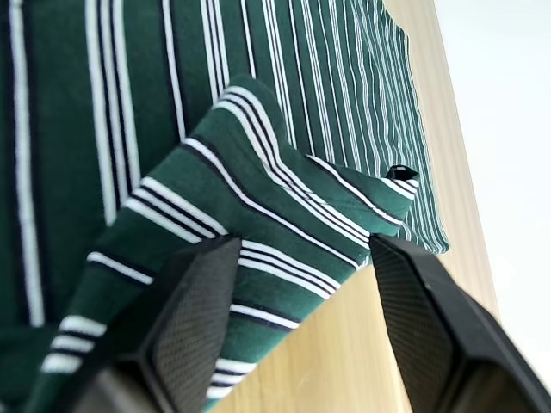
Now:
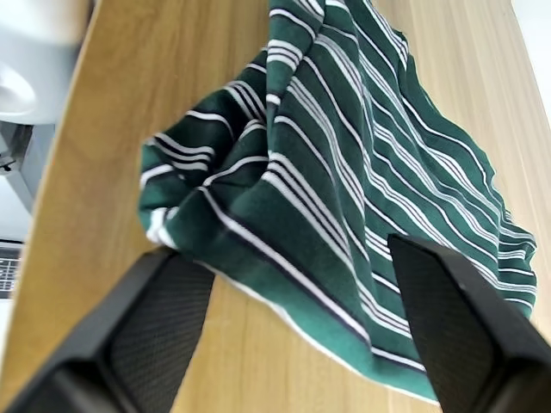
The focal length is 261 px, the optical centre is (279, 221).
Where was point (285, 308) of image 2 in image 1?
moved
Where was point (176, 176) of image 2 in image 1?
moved
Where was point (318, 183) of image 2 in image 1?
moved
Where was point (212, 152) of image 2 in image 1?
moved
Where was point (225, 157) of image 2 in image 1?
moved
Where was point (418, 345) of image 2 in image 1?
on the gripper
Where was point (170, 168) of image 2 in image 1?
moved
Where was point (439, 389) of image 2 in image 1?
on the gripper
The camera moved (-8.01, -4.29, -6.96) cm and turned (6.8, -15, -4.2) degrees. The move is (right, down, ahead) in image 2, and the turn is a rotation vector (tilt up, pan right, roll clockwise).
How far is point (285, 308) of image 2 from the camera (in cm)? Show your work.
In image 1: it moved, so can't triangulate
Depth ~ 11.5 cm
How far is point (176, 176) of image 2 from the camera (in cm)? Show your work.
In image 1: it moved, so can't triangulate
Depth ~ 10.1 cm
